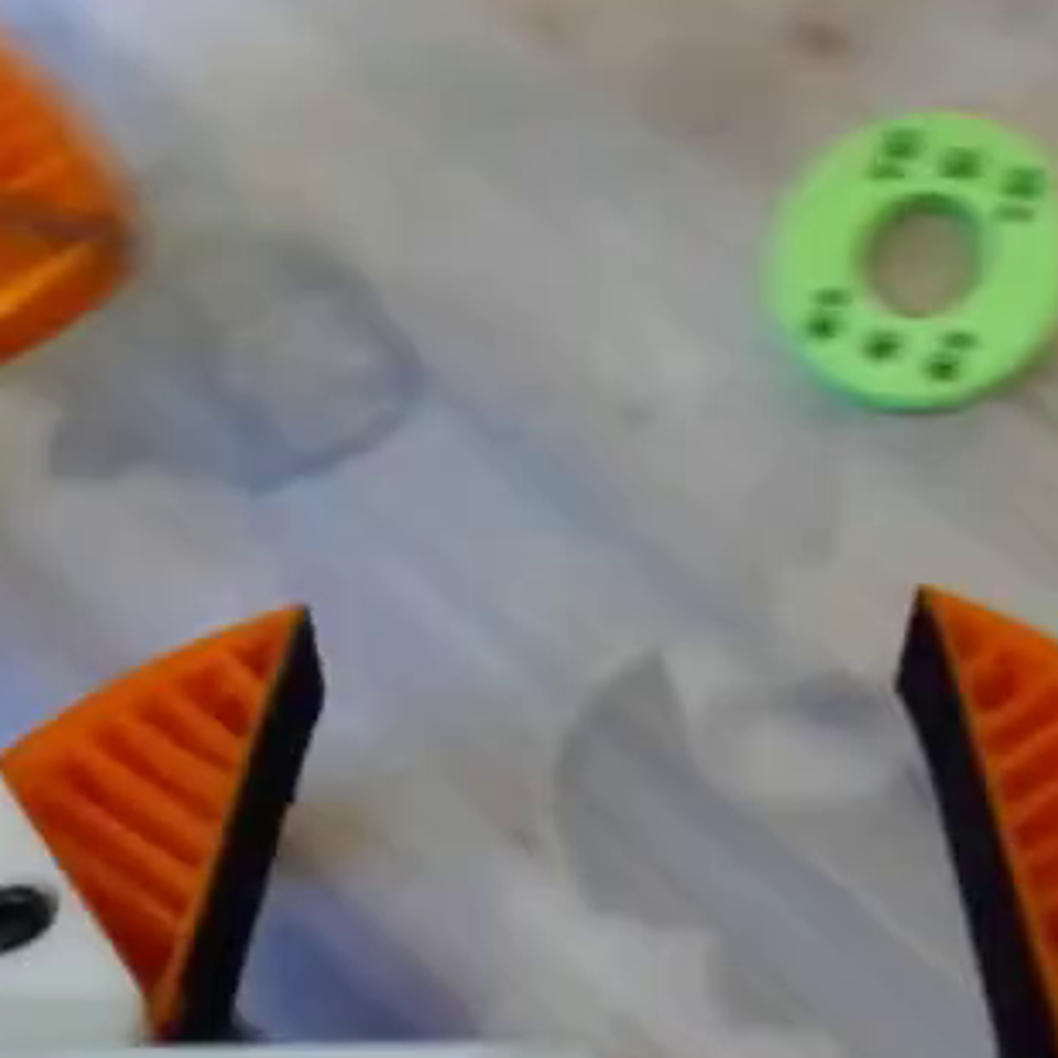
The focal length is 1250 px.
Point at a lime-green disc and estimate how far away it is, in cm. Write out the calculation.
Pixel: (936, 158)
Opposite edges: (923, 114), (923, 407)
Size in the image = 407 - 114 = 293 px
True size ≈ 8.9 cm
Depth = focal length × true size / size in the image = 1250 × 8.9 / 293 = 38.0 cm
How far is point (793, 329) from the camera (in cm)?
37.9
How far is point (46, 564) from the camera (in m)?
0.447
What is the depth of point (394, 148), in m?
0.428
